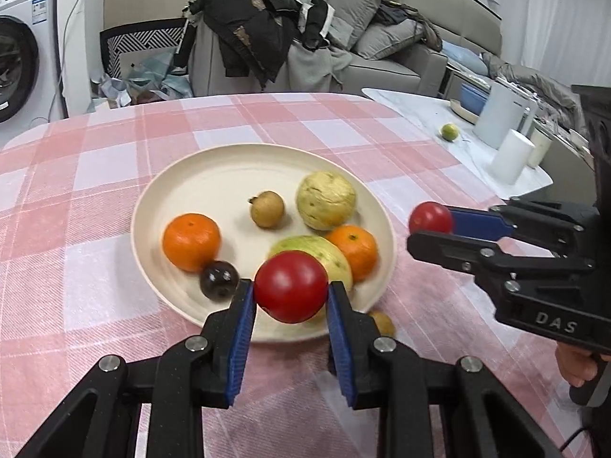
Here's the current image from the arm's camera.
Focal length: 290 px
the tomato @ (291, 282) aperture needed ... 2.9 centimeters
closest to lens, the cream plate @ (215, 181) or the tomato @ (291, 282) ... the tomato
